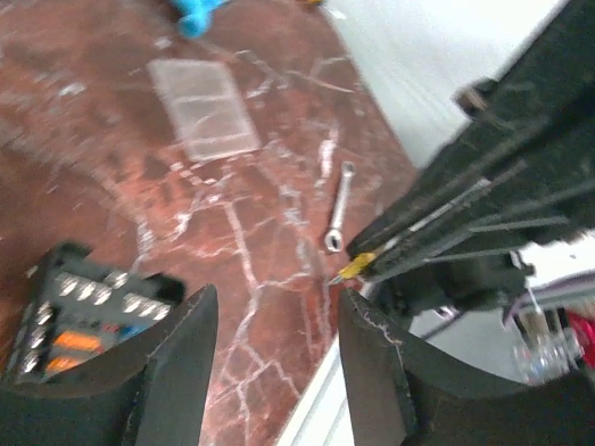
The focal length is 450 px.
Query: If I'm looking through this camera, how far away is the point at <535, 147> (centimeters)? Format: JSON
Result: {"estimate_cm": 13.8}
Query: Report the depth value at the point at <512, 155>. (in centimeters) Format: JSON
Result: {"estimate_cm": 14.0}
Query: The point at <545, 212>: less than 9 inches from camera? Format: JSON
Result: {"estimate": true}
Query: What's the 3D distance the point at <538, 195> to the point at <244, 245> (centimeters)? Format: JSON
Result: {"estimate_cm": 27.1}
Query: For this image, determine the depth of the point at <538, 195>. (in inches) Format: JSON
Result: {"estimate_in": 5.3}
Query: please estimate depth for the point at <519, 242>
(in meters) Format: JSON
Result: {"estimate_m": 0.180}
